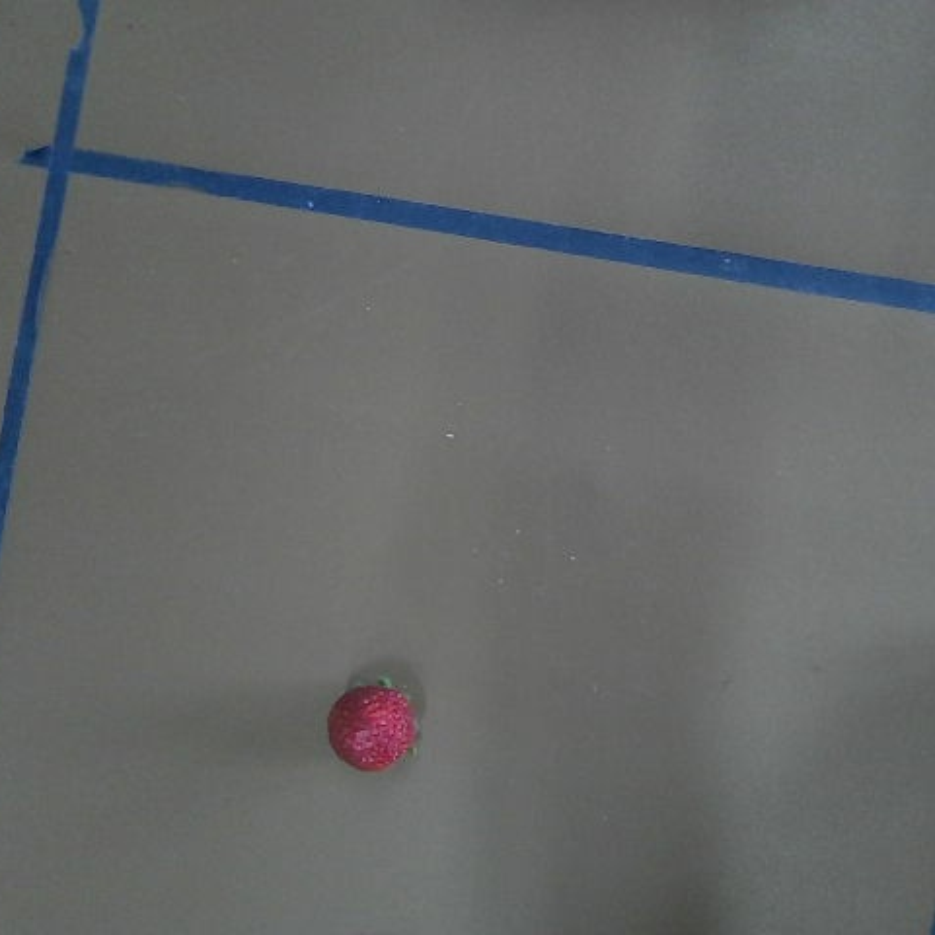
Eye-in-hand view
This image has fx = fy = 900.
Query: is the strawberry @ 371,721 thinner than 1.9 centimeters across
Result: No.
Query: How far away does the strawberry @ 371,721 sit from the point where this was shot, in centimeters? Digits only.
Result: 32.5
